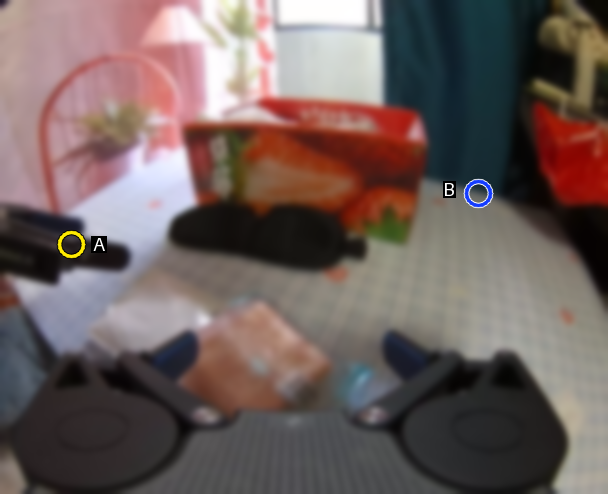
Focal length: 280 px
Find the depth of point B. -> 454 mm.
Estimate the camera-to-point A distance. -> 126 mm.
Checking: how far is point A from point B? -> 605 mm.
